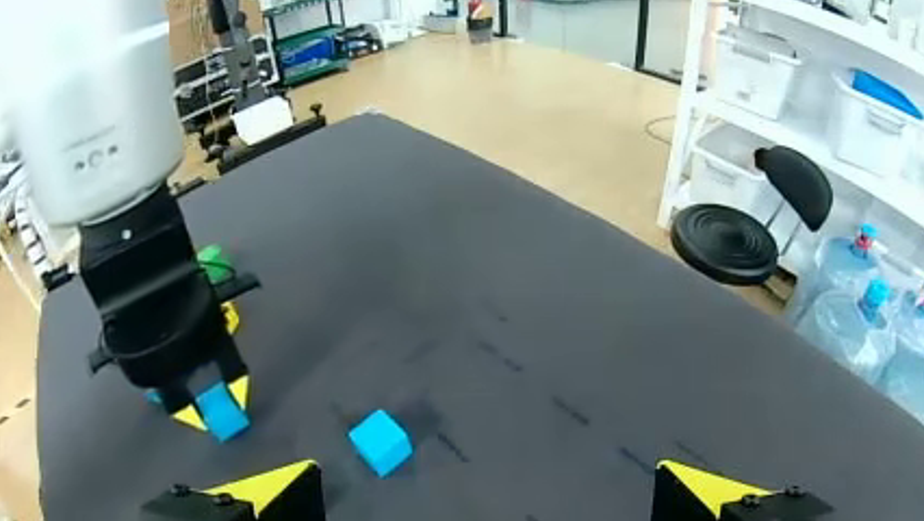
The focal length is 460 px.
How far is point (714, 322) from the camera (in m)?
0.398
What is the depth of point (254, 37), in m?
2.649
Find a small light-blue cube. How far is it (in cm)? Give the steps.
Position in the image: (382, 441)
Endpoints: (362, 423), (402, 463)
Apparent size = √((402 - 362)² + (463 - 423)²) = 57 px
Real size ≈ 3.9 cm
Distance from the camera = focal length · real size / apparent size = 460 · 3.9 / 57 = 31.5 cm
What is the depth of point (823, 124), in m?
1.201
